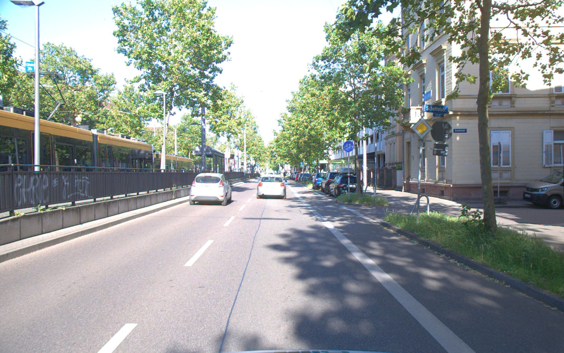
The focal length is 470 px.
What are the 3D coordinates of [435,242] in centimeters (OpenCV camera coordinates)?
(319, 141, 1019)

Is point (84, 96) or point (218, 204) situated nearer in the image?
point (218, 204)

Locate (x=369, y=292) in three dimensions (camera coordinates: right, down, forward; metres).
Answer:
(1.11, 1.51, 6.32)

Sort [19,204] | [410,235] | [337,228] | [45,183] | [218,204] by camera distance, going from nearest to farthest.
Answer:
[19,204] < [45,183] < [410,235] < [337,228] < [218,204]

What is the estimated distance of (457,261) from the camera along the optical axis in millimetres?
8598

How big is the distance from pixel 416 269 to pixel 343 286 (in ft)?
5.95

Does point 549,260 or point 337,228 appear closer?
point 549,260

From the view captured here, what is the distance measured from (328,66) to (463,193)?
9.93 meters

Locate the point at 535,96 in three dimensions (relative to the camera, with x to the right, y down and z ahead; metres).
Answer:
(13.63, -4.04, 25.99)

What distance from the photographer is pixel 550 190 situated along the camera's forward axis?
22.6m

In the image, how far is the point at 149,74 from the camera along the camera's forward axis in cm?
2388

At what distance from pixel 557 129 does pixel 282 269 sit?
2410 centimetres

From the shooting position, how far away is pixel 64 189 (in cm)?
1150

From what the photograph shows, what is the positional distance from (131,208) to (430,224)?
10.1 meters

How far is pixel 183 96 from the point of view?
2632cm

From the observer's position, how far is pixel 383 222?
14.9m

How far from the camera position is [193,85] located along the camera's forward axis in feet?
87.0

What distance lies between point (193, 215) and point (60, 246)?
22.9 feet

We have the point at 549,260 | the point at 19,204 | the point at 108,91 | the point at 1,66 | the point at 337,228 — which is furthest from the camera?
the point at 108,91

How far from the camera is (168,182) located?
22635 millimetres

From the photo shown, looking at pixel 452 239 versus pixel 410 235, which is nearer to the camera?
pixel 452 239

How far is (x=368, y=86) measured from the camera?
82.4 ft

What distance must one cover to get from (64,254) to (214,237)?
3539mm
